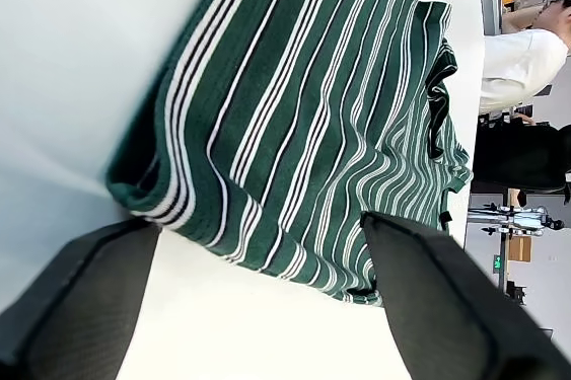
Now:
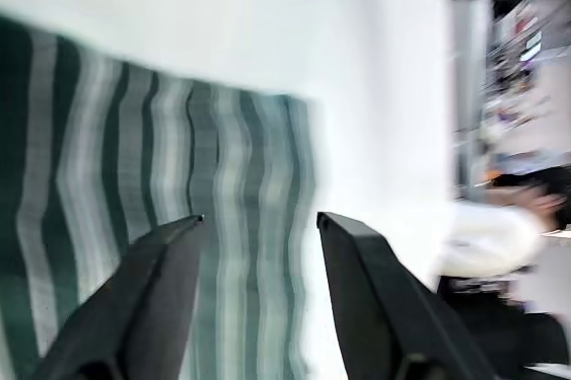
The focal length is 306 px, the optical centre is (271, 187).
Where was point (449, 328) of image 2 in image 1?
on the gripper
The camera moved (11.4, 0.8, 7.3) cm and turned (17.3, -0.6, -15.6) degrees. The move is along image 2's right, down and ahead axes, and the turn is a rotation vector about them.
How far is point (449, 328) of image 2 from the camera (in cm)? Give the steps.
In image 1: it moves with the camera, so can't triangulate
Depth by eye ≈ 5.6 cm
